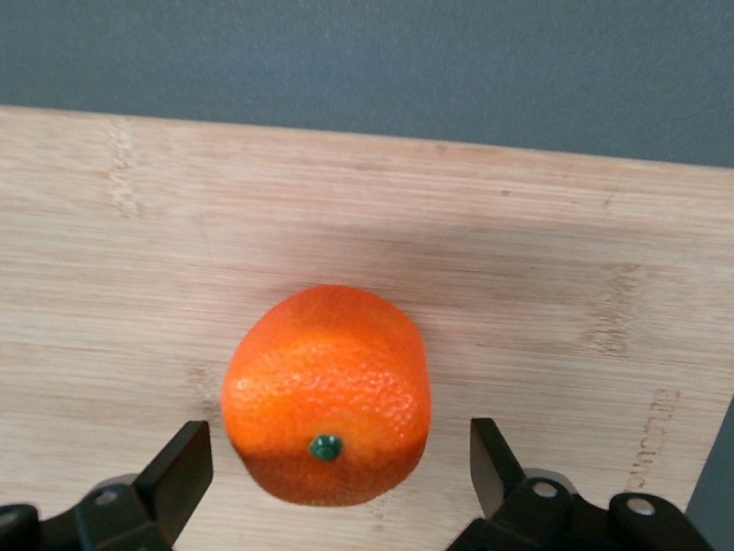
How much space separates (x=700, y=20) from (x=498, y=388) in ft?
0.472

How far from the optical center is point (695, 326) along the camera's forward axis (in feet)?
0.546

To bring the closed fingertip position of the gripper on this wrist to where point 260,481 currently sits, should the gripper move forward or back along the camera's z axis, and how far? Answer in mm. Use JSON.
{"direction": "back", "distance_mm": 30}

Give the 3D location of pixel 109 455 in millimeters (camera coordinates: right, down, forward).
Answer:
(-119, 79, 200)

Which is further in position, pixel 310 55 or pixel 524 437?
pixel 524 437

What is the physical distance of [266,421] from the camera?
124mm

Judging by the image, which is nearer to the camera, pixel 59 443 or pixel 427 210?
pixel 427 210

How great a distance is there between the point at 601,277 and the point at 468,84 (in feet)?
0.276

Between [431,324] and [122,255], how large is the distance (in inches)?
4.76

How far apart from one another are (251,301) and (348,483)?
77 mm

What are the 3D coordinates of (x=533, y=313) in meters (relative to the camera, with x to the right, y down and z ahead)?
(0.062, 0.013, 0.168)

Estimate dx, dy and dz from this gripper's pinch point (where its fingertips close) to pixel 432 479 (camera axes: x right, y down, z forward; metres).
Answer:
(0.038, 0.026, 0.031)

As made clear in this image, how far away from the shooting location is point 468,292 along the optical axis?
0.166 metres

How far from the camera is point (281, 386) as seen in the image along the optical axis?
0.122 meters

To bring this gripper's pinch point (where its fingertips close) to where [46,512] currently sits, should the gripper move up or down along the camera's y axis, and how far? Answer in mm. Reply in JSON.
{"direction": "down", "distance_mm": 50}

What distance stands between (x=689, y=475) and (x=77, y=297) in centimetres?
26.5

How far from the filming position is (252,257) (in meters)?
0.166

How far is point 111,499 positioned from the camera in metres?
0.104

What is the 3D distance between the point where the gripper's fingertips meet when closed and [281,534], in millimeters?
82

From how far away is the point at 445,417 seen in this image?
0.184m

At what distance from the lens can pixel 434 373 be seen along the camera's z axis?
0.583ft

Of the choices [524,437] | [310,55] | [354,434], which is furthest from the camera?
[524,437]

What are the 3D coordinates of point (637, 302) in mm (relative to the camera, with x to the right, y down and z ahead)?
(99, 8, 164)

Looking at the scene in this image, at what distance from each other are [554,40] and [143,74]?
0.142 meters

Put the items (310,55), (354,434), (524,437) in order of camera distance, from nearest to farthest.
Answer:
(354,434), (310,55), (524,437)

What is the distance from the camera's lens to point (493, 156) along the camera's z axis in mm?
151
